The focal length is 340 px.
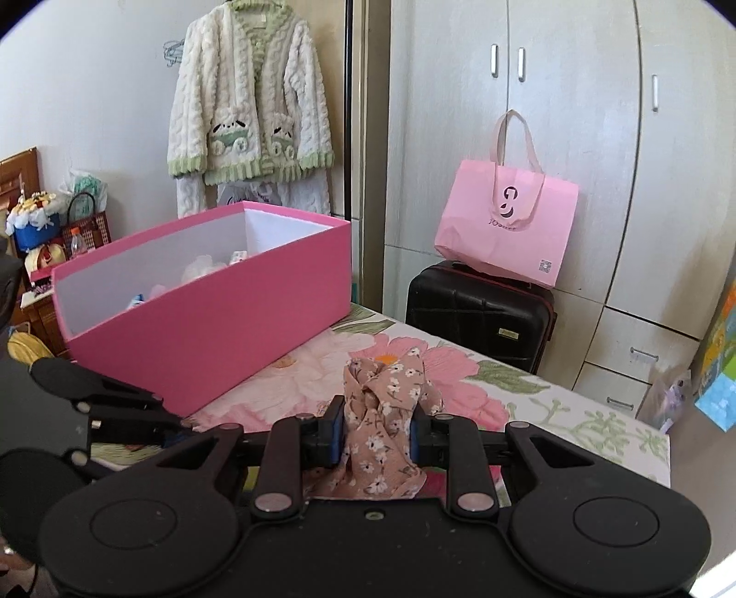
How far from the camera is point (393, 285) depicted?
1141 mm

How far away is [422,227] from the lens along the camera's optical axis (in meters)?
0.989

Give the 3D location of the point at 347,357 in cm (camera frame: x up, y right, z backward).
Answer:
(-3.0, -2.5, -33.0)

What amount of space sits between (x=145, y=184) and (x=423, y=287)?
1313 mm

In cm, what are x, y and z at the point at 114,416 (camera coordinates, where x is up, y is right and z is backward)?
(-4.5, -12.9, -13.1)

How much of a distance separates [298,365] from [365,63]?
3.662 ft

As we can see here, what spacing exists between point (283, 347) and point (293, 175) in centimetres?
92.9

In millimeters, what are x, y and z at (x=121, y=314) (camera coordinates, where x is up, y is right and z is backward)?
(7, -161, -177)

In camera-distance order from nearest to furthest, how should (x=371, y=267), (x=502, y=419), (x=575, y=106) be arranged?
(x=502, y=419)
(x=575, y=106)
(x=371, y=267)

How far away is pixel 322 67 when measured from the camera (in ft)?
3.229

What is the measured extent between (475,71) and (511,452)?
95.0cm

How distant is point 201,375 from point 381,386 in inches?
7.40

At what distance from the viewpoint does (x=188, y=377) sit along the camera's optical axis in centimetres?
23.9

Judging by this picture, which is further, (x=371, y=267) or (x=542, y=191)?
(x=371, y=267)

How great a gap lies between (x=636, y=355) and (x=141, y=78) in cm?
209.8

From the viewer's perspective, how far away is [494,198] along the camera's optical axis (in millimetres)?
743

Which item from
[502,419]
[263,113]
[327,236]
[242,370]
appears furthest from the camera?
[263,113]

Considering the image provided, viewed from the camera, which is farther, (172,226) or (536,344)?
(536,344)

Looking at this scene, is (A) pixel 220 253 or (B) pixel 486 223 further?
(B) pixel 486 223

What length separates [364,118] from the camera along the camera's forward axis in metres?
1.035

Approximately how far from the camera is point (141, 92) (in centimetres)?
96.2

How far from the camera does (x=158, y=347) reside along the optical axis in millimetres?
209

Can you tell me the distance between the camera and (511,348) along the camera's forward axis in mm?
740
